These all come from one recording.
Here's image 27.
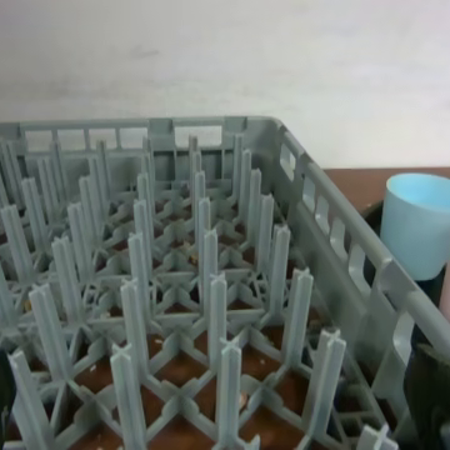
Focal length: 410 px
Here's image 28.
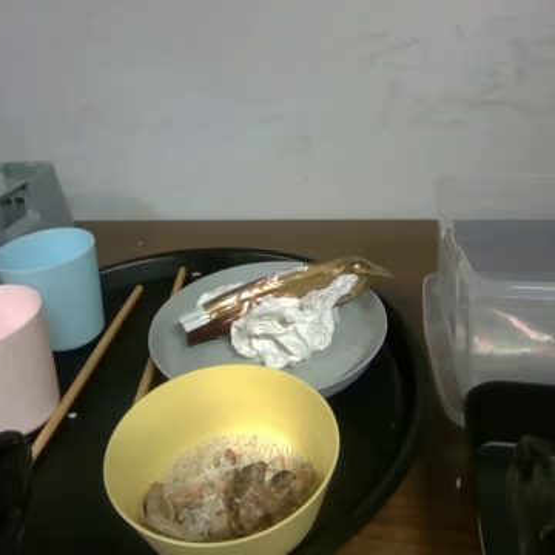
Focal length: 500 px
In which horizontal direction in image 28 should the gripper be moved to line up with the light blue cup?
left
